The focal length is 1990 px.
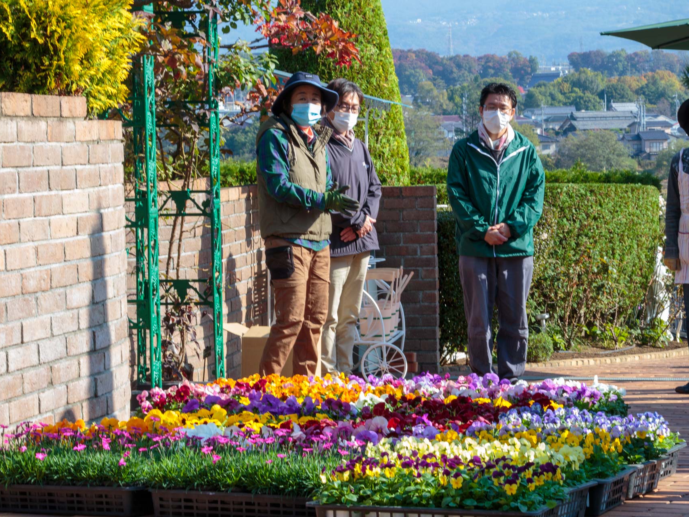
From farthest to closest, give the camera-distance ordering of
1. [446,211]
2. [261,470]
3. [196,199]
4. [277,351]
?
[446,211] > [196,199] > [277,351] > [261,470]

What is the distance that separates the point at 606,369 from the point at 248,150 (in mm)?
50494

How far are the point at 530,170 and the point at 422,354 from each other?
330 centimetres

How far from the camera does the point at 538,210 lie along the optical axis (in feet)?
46.6

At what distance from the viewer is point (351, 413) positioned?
33.1 feet

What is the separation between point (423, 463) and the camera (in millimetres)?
7636

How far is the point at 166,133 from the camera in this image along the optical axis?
1608 centimetres

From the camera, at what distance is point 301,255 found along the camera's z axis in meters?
12.5

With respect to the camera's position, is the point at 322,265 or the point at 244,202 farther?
the point at 244,202

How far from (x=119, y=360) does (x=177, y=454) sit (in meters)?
2.55

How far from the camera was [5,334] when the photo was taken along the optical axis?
29.2 ft

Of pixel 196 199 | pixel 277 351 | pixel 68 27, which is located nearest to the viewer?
pixel 68 27

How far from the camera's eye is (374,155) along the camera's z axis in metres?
20.5

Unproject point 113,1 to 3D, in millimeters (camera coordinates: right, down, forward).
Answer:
(-1188, -1318, 10230)

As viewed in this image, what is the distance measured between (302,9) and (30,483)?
30.3 feet

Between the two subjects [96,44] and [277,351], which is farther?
[277,351]

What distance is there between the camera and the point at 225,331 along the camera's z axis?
15.4m

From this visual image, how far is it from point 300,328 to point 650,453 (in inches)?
157

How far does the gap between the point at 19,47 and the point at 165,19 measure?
494 centimetres

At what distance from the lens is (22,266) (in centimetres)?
915

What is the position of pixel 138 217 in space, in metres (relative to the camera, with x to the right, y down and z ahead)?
(-1.32, -0.26, 12.79)

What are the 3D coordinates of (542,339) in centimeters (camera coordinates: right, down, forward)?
(188, 76, 1890)

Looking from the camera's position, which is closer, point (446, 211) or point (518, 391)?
point (518, 391)
